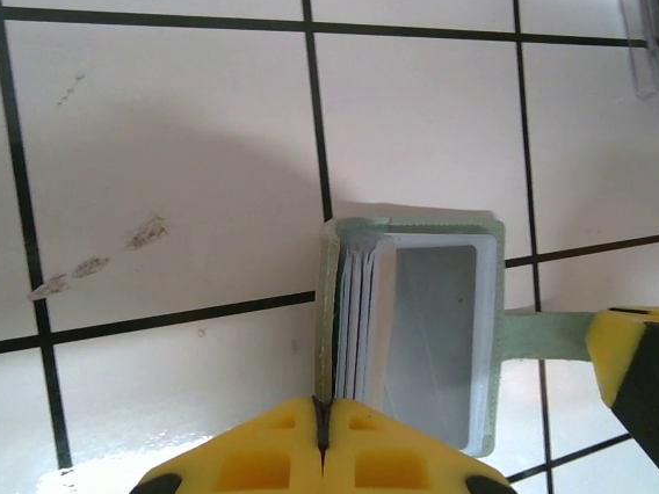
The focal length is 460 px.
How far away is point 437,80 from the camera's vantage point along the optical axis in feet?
0.632

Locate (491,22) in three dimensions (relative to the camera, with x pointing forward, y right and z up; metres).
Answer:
(0.202, 0.070, 0.098)

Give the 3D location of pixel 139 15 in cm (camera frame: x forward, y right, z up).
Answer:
(15.0, -6.2, 7.6)

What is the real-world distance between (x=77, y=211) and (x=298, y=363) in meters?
0.093

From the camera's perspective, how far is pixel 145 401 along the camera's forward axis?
0.499 feet

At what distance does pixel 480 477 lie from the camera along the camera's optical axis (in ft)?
0.205

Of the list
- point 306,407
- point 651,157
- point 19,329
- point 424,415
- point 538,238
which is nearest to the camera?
point 306,407

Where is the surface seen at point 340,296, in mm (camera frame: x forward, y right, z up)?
(120, 3, -13)

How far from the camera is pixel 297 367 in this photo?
172mm

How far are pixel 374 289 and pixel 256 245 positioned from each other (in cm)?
5.9

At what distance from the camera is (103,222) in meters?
0.146

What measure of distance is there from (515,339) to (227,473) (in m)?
0.170

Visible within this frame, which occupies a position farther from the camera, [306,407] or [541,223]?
[541,223]

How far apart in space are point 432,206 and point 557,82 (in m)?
0.091

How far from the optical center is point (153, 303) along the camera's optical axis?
153 mm

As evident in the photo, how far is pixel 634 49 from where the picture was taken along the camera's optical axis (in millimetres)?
234

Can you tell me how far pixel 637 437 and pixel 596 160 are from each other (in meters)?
0.130

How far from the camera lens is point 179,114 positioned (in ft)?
0.508

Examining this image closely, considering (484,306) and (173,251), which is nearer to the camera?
(173,251)

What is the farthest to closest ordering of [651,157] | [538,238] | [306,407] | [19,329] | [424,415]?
[651,157]
[538,238]
[424,415]
[19,329]
[306,407]

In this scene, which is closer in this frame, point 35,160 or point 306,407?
point 306,407

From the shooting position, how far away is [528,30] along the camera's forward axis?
8.26 inches

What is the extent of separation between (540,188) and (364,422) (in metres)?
0.172
